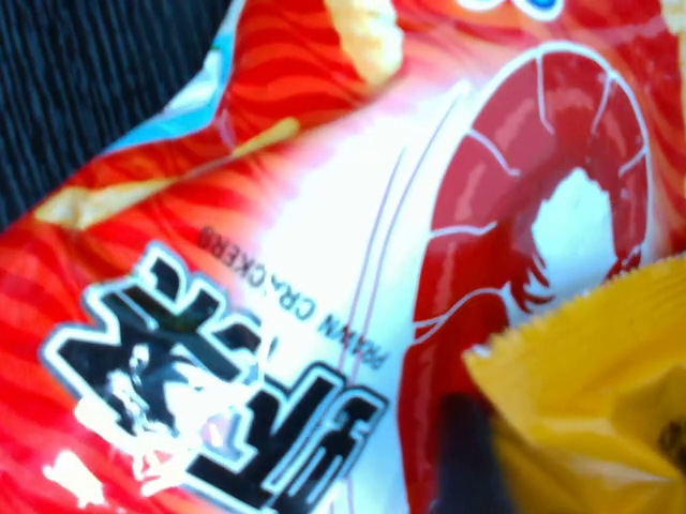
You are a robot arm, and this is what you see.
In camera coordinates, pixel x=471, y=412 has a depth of eleven centimetres.
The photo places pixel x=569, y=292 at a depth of thirteen centimetres.
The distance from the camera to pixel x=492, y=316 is twelve centimetres.
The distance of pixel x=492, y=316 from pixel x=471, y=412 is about two centimetres.
